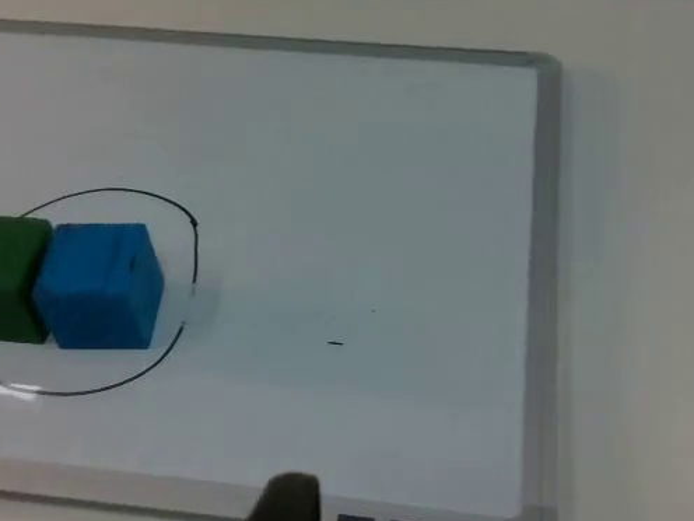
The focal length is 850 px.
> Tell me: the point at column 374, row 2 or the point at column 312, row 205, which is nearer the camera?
The point at column 312, row 205 is in front.
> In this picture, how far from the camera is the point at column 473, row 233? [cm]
The camera is 53.0 centimeters from the point at column 473, row 233.
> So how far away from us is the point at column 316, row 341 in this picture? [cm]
Around 47.8 centimeters.
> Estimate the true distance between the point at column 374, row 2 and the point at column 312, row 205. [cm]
Close to 24.9 centimeters.
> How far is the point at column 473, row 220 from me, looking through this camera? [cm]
Depth: 53.8 centimeters.
